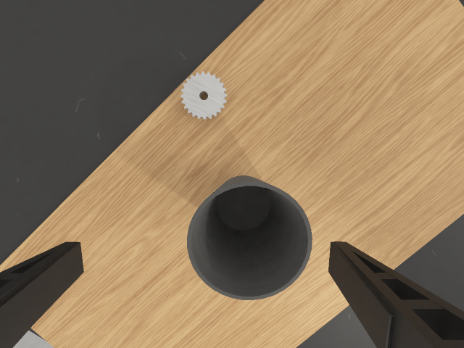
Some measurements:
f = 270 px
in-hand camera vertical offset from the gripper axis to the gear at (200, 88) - up by 0.08 metres
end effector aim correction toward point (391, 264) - right by 0.19 metres, down by 0.11 metres
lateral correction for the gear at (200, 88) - left
